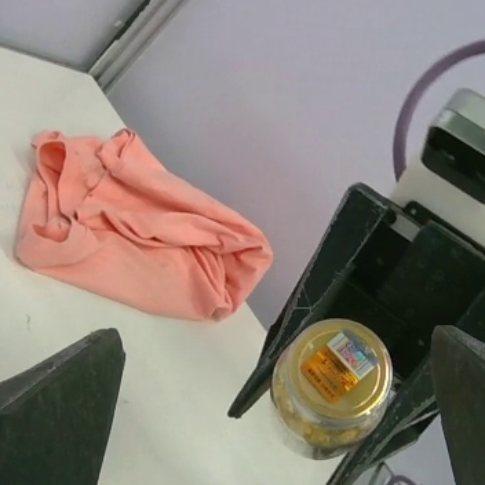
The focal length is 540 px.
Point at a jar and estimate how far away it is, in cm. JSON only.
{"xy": [334, 374], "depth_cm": 19.8}
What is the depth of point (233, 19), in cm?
81.8
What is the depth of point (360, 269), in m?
0.280
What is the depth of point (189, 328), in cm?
64.4
